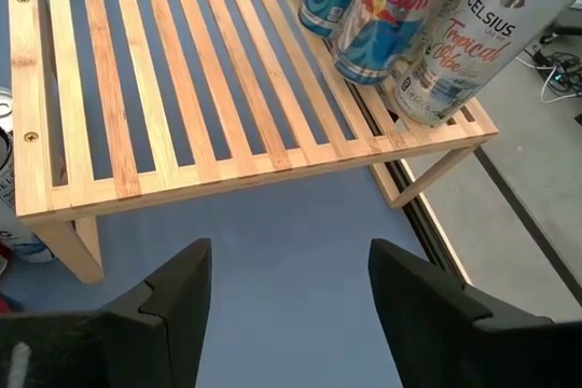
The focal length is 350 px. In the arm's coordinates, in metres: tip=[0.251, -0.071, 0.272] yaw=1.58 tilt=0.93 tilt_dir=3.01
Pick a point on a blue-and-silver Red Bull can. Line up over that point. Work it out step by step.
Blue-and-silver Red Bull can: pixel (383, 22)
Spot straight below the gripper: (218, 359)
Offset right in the image: about 0.084 m
Offset up in the image: about 0.198 m
Image right, in the arm's axes = (cos(yaw), sin(yaw)) = (cos(1.58), sin(1.58)) = (-0.009, 1.000)
Image up, in the arm's axes = (-sin(yaw), cos(yaw)) = (-1.000, -0.009)
Move = offset right * image right + offset up * image up = 0.084 * (-0.009, 1.000) + 0.198 * (-1.000, -0.009) = (-0.199, 0.082) m
Target = tip + move = (0.251, -0.071) + (-0.199, 0.082) = (0.052, 0.011) m
Length of the move = sqrt((-0.199)^2 + 0.082^2) = 0.215 m
Lined up already (within 0.02 m)? 0.215 >= 0.02, so no
